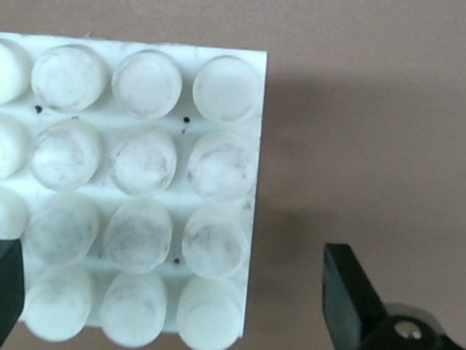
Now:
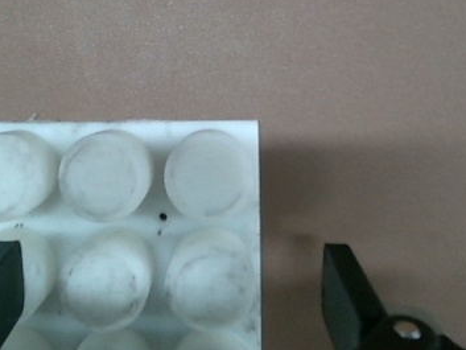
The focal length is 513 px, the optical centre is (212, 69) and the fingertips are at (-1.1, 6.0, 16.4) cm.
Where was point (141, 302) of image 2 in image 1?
[169, 178]
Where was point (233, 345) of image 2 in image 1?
[233, 215]
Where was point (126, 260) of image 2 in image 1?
[159, 148]
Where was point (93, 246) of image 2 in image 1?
[135, 136]
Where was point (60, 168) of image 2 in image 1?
[113, 76]
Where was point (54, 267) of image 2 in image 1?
[103, 151]
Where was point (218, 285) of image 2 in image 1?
[227, 171]
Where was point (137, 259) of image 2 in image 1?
[168, 148]
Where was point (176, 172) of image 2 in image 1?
[202, 86]
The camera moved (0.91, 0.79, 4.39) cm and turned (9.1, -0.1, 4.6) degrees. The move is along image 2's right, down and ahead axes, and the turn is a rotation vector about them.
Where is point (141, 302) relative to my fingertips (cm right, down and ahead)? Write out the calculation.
Same point in image 1: (169, 178)
Lens distortion: small
Without the rotation = (169, 178) rotated by (-9.1, 0.1, -4.6) degrees = (181, 270)
Shift in x = 181 - 141 = 40 px
Pixels from centre = 181 - 212 = -31 px
Depth = (focal length × move right - pixels from centre × move ahead) / shift = (513 × 0.91 - (-31) × 4.39) / 40 = (466.83 - (-136.09)) / 40 = 602.92 / 40 = 15.1 cm
Right of the camera = (x - centre x) × depth / focal length = (141 - 212) × 15.1 / 513 = -2.1 cm
Down from the camera = (y - centre y) × depth / focal length = (302 - 69) × 15.1 / 513 = 6.9 cm
Offset = (right, down, depth) - fingertips = (-2.1, 6.9, 15.1) - (-1.1, 6.0, 16.4) = (-1.0, 0.9, -1.3) cm
Would closing now pinch that exact spot? yes
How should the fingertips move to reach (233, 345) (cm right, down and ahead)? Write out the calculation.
Same point in image 1: (233, 215)
Lens distortion: small
Without the rotation = (233, 215) rotated by (-9.1, 0.1, -4.6) degrees = (251, 306)
Shift in y = 306 - 345 = -39 px
Pixels from centre = 306 - 69 = 237 px
Depth = (focal length × move down - pixels from centre × move ahead) / shift = (513 × 0.79 - 237 × 4.39) / (-39) = (405.27 - 1040.43) / (-39) = -635.16 / (-39) = 16.3 cm
Right of the camera = (x - centre x) × depth / focal length = (233 - 212) × 16.3 / 513 = 0.7 cm
Down from the camera = (y - centre y) × depth / focal length = (345 - 69) × 16.3 / 513 = 8.8 cm
Offset = (right, down, depth) - fingertips = (0.7, 8.8, 16.3) - (-1.1, 6.0, 16.4) = (1.8, 2.8, -0.1) cm
Would closing now pinch that exact spot? no
